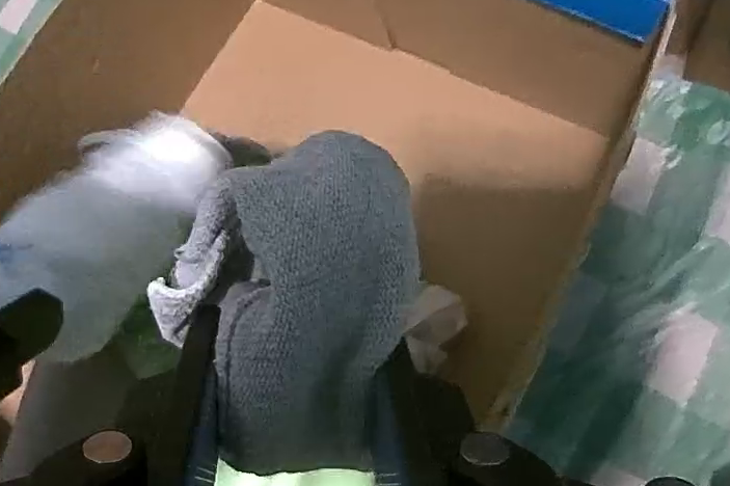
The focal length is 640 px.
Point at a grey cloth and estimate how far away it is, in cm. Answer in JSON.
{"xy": [314, 248], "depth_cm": 10.1}
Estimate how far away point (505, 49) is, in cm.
25.9
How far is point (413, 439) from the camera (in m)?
0.08
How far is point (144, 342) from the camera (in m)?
0.23
